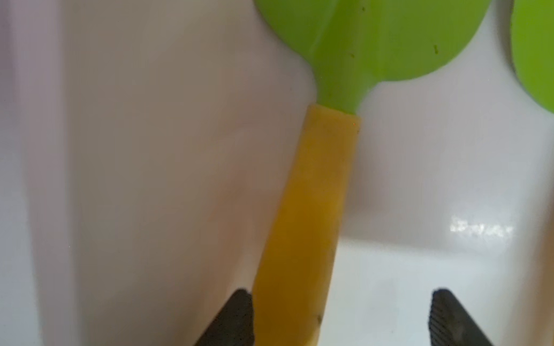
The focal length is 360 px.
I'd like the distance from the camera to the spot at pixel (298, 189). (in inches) 4.2 inches
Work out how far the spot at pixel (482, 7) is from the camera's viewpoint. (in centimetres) 8.9 centimetres
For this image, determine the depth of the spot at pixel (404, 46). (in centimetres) 9.8 centimetres
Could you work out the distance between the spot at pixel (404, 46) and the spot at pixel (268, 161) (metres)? 0.056 metres
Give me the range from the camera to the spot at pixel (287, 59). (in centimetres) 11.0 centimetres
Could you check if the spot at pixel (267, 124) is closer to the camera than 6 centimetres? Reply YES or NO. NO
